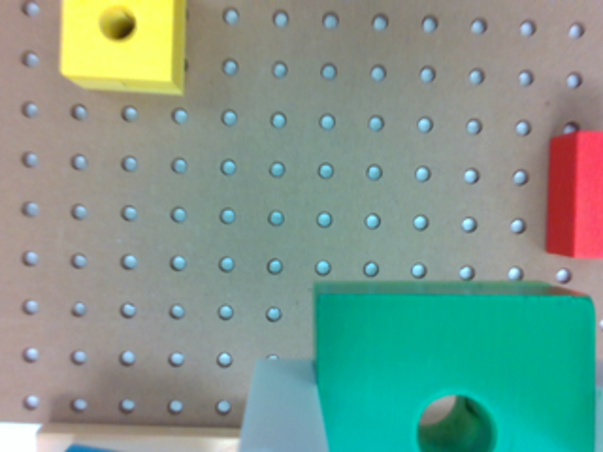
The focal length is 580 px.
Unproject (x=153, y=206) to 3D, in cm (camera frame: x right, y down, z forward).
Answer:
(-7.8, -1.0, 30.1)

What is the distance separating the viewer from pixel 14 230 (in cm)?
30.1

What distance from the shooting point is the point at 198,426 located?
308 mm

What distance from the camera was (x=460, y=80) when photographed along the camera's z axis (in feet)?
0.984

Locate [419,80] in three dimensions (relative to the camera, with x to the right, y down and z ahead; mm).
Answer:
(60, -75, 300)

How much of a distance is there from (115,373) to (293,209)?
0.416 feet

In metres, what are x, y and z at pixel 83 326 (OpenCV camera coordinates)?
(-0.114, 0.053, 0.304)

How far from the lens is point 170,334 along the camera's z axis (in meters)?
0.305

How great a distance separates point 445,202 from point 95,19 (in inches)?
7.55

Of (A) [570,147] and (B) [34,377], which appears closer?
(A) [570,147]

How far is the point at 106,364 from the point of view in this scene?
0.305 metres

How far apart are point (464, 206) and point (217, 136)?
134 mm

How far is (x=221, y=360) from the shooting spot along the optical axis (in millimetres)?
306

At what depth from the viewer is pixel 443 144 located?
30.1 centimetres

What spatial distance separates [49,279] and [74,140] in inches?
2.89

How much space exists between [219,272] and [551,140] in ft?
0.607

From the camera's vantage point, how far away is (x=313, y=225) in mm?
303

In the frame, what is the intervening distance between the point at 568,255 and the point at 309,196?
0.130 meters

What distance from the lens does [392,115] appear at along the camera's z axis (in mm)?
300

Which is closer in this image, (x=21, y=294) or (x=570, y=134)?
(x=570, y=134)
